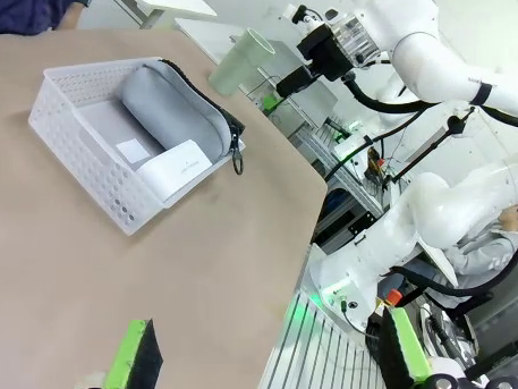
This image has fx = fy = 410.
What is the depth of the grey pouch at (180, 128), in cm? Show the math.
Actual size ≈ 9.9 cm
Edges: (165, 146), (207, 98)
Size in the image = √((207 − 165)² + (146 − 98)²) = 64 px
Depth = focal length × actual size / size in the image = 410 × 9.9 / 64 = 63.4 cm
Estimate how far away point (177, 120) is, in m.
0.61
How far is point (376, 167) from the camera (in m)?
2.07
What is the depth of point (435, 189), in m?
0.81
